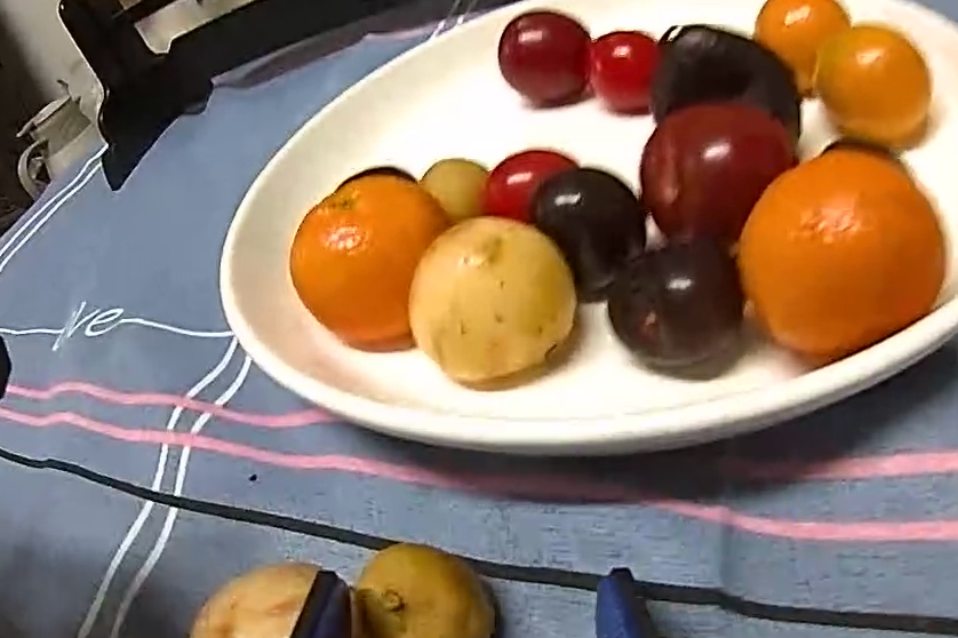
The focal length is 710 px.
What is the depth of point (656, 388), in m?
0.153
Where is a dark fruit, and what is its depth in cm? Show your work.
Position in the image: (673, 302)
Endpoints: (664, 247), (688, 367)
Apparent span = √((688 - 664)² + (367 - 247)²) = 122 px
True span ≈ 2.6 cm
Distance from the camera = focal length · true span / apparent span = 710 · 2.6 / 122 = 15.1 cm
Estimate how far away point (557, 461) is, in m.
0.154
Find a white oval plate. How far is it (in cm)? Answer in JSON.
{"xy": [439, 101], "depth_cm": 27.5}
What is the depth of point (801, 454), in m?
0.133
